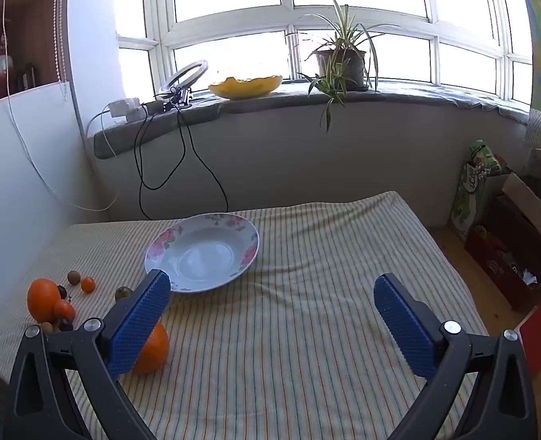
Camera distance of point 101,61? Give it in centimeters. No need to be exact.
58 cm.
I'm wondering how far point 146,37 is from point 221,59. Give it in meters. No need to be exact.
0.45 m.
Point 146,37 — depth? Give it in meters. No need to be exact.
0.92 m.
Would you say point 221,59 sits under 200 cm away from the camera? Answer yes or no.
Yes.
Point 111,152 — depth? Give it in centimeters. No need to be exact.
58 cm.
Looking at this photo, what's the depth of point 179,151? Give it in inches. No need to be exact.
23 in.
